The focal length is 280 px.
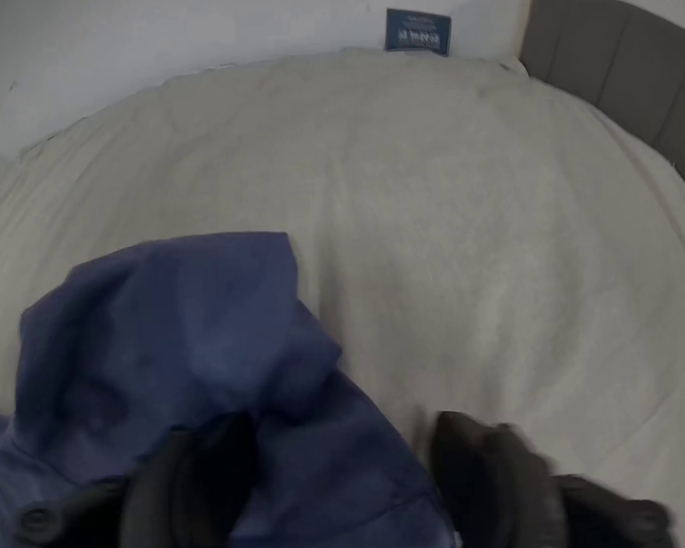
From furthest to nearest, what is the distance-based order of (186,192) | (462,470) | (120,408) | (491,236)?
1. (186,192)
2. (491,236)
3. (120,408)
4. (462,470)

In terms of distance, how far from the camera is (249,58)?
22.63 inches

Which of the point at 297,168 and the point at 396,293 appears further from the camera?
the point at 297,168

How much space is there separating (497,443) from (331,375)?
7.1 cm

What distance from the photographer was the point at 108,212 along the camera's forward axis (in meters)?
0.169

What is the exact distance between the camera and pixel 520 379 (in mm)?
103

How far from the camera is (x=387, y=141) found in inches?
8.10

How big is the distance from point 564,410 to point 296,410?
4.77 inches

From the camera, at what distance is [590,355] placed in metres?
0.105

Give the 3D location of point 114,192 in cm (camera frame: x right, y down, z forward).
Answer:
(-19.3, -7.3, 18.5)

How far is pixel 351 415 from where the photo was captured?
0.330 ft

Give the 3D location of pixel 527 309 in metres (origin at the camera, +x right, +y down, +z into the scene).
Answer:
(0.092, 0.017, 0.122)

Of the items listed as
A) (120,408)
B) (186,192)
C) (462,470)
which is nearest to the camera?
(462,470)

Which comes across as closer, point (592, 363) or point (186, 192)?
point (592, 363)

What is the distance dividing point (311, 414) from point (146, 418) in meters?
0.072

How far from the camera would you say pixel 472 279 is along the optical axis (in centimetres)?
13.2

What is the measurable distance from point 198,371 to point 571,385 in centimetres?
16.8

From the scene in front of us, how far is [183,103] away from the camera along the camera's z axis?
313mm

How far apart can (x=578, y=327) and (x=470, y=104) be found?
0.276 m

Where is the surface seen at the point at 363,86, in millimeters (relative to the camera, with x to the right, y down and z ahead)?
(25, -232, 300)

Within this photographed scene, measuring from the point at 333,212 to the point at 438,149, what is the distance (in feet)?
0.360

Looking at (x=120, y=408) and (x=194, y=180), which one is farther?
(x=194, y=180)

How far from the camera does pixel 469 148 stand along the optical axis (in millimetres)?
204
